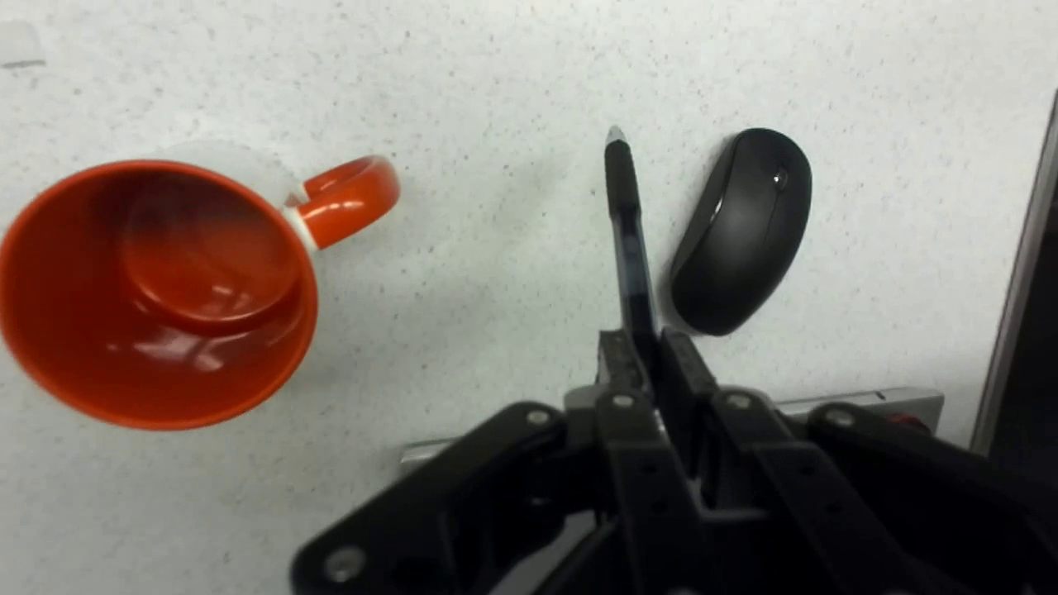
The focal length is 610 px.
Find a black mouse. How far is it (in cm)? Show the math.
Location: (736, 250)
Opposite edges: (701, 330), (786, 137)
Size in pixels = sqrt((786 - 701)^2 + (330 - 137)^2) = 211 px
Physical size ≈ 11.2 cm
Depth = focal length * physical size / size in pixels = 610 * 11.2 / 211 = 32.4 cm
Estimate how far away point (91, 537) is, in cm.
28.4
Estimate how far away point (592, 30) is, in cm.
29.0
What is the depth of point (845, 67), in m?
0.338
